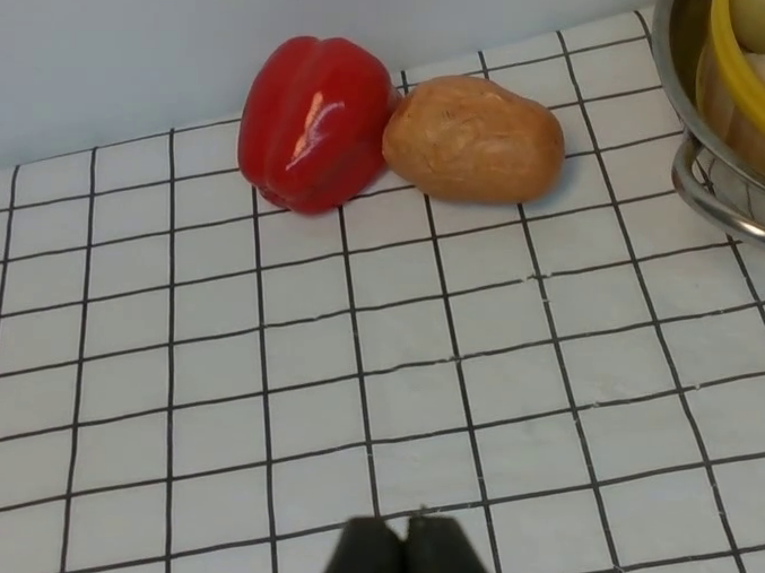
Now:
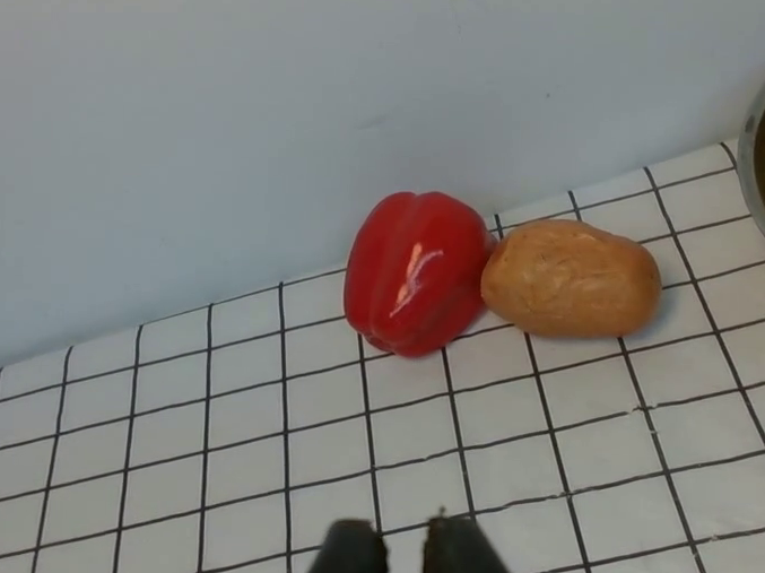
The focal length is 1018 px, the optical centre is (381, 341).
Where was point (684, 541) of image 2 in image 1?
[566, 408]
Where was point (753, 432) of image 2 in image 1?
[641, 304]
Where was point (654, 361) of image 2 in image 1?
[552, 229]
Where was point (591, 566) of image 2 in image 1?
[475, 429]
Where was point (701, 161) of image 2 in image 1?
[614, 28]
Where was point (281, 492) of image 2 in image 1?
[165, 346]
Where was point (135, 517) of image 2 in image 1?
[7, 365]
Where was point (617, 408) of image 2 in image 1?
[512, 275]
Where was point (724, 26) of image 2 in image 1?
out of view
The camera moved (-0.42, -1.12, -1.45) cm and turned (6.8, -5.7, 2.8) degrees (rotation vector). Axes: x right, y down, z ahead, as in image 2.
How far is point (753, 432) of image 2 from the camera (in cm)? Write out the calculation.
Match in image 1: (641, 304)
Lens distortion: small
Without the rotation = (641, 304) rotated by (-6.8, 5.7, -2.8) degrees = (754, 410)
Parallax in y = 410 - 432 = -22 px
Pixels from centre = 410 - 341 = 69 px
Depth = (focal length * move down - pixels from centre * move ahead) / parallax = (1018 * (-1.12) - 69 * (-1.45)) / (-22) = (-1140.16 - (-100.05)) / (-22) = -1040.11 / (-22) = 47.3 cm
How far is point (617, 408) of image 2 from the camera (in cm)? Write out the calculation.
Match in image 1: (512, 275)
Lens distortion: small
Without the rotation = (512, 275) rotated by (-6.8, 5.7, -2.8) degrees = (616, 387)
Parallax in y = 387 - 408 = -21 px
Pixels from centre = 387 - 341 = 46 px
Depth = (focal length * move down - pixels from centre * move ahead) / parallax = (1018 * (-1.12) - 46 * (-1.45)) / (-21) = (-1140.16 - (-66.7)) / (-21) = -1073.46 / (-21) = 51.1 cm
